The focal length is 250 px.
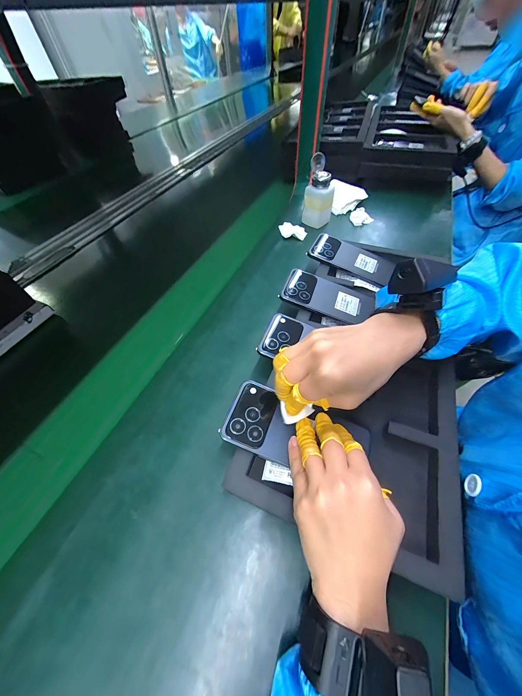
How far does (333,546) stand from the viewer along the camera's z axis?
0.621 ft

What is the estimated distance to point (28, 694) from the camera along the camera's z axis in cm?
20.3

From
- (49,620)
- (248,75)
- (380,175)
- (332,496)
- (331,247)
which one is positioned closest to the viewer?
(332,496)

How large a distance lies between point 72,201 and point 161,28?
5.419 feet

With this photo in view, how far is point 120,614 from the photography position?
228mm

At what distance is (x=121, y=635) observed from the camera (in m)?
0.219

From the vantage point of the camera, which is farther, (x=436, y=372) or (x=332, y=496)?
(x=436, y=372)

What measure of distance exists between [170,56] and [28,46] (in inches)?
31.86

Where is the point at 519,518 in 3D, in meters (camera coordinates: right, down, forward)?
(0.200, 0.132, 0.194)

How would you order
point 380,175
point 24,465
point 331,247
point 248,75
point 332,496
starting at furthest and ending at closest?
point 248,75 > point 380,175 > point 331,247 > point 24,465 > point 332,496

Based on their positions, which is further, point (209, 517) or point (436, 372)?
point (436, 372)

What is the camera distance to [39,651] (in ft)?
0.712

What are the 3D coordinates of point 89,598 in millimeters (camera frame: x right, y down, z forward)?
(-163, 238, 237)

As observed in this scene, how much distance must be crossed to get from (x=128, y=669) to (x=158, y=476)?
14.4 centimetres

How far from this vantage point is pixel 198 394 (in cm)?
34.5

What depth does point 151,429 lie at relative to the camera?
32.0 centimetres

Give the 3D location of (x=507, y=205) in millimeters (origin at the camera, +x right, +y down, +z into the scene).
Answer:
(670, -387, 679)

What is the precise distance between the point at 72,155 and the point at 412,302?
1.262 m

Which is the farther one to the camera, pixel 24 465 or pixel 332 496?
pixel 24 465

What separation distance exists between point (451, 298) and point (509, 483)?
0.168 metres

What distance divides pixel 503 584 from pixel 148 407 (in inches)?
14.88

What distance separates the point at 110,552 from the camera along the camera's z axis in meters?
0.256

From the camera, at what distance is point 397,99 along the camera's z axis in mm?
1213
